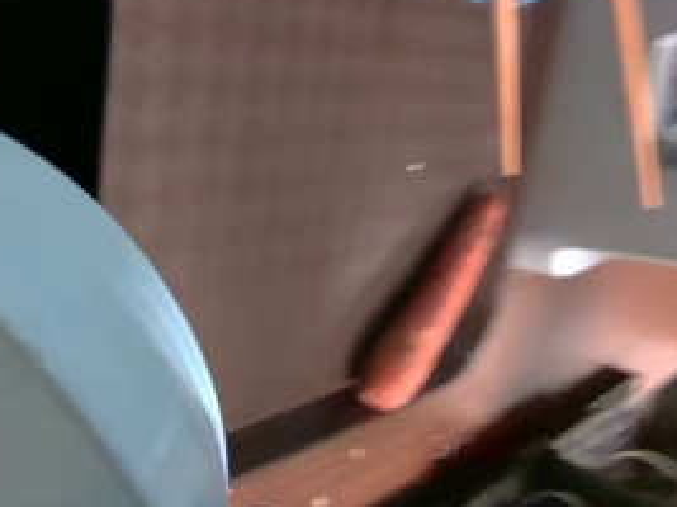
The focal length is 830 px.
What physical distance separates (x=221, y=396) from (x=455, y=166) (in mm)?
169

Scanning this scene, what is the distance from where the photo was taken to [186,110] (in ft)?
0.858

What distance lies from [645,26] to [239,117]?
23.3cm

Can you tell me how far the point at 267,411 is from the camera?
343 mm

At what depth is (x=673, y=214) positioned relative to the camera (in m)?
0.425

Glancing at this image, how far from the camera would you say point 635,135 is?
42.6 centimetres

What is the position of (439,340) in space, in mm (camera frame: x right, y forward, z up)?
(45, 394, -41)

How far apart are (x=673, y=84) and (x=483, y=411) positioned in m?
0.221

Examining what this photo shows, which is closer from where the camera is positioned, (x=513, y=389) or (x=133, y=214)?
(x=133, y=214)

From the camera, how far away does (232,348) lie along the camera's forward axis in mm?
313

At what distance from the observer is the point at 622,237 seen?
43.9cm

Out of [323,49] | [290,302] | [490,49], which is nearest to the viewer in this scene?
[323,49]

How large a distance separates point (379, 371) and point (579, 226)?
144 mm

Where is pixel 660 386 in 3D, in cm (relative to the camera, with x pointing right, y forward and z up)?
(30.7, 85.6, -13.0)

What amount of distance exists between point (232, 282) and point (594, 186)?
22.3 centimetres

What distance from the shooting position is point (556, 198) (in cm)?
45.6

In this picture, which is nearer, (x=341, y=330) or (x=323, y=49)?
(x=323, y=49)

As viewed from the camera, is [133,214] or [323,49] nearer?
[133,214]

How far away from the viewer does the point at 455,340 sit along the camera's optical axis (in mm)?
454

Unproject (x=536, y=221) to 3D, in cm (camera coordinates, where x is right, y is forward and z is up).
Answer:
(10.3, 46.5, 1.7)

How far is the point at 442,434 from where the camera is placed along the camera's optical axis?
1.618ft

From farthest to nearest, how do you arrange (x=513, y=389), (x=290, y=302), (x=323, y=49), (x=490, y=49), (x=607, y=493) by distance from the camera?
1. (x=513, y=389)
2. (x=607, y=493)
3. (x=490, y=49)
4. (x=290, y=302)
5. (x=323, y=49)

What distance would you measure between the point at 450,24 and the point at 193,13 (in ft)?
0.507
